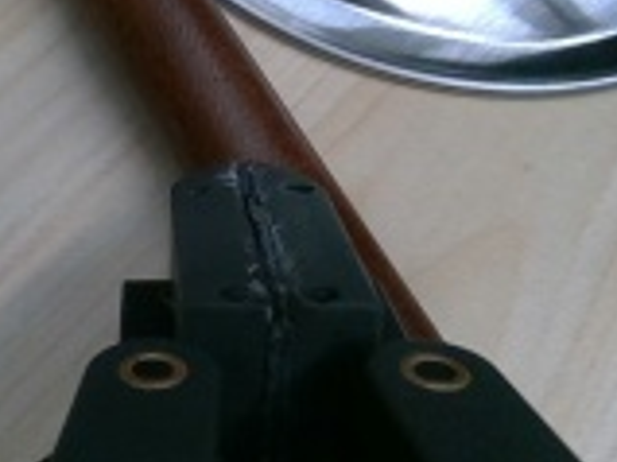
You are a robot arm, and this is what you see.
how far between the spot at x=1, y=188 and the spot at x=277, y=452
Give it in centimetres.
around 6.5 cm
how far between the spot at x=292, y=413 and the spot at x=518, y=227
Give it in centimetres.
around 7.1 cm
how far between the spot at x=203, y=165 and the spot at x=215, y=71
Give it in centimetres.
around 1.2 cm
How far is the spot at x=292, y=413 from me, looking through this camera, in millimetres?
around 79 mm
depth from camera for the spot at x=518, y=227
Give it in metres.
around 0.139 m
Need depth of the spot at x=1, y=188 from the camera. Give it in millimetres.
around 121 mm
